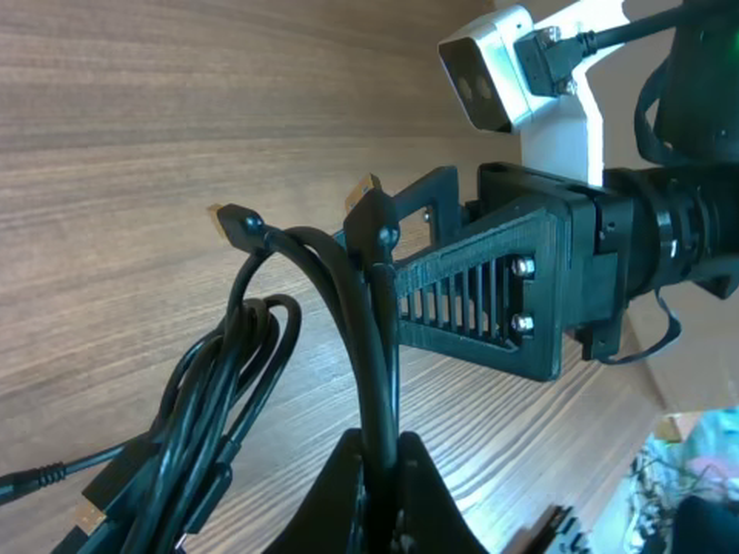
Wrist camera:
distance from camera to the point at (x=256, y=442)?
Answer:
0.386 meters
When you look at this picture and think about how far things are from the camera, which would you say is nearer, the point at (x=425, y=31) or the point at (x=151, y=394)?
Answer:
the point at (x=151, y=394)
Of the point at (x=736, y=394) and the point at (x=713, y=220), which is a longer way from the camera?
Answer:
the point at (x=736, y=394)
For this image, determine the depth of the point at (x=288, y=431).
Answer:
0.405 meters
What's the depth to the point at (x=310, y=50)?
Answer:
0.551 meters
